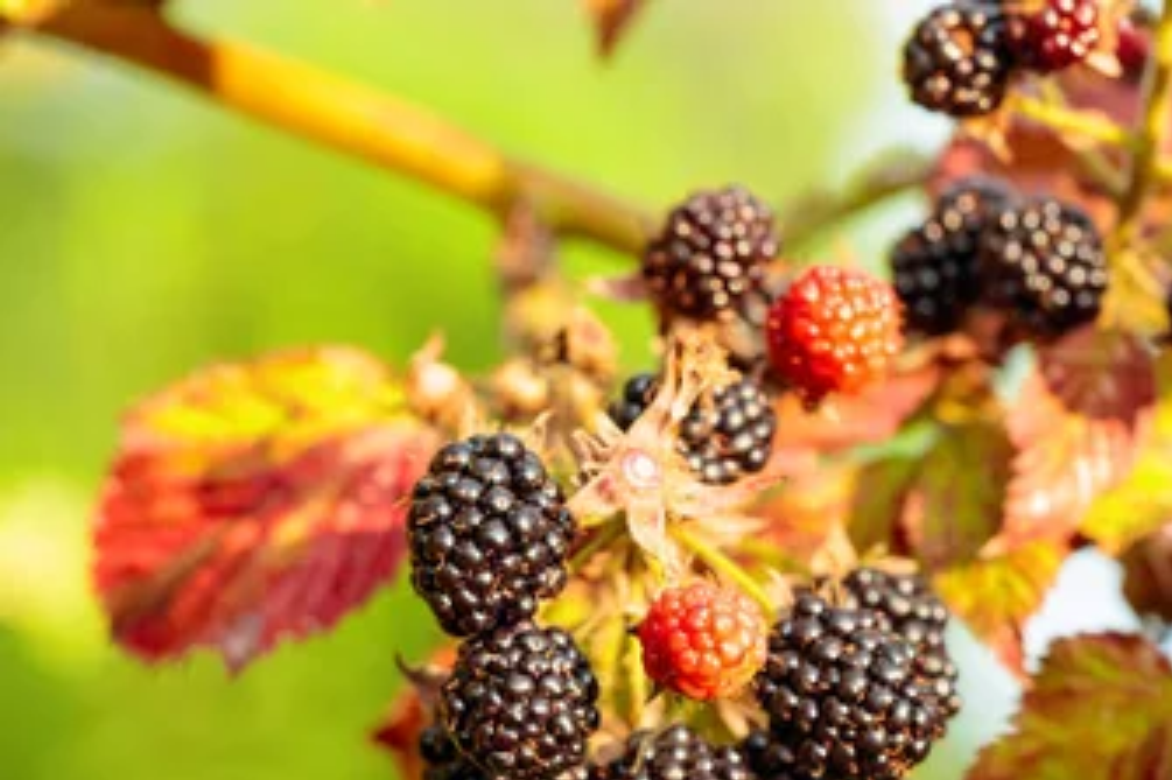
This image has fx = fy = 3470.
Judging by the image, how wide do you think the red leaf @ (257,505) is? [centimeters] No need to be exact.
3
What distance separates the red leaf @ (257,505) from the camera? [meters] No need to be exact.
0.36
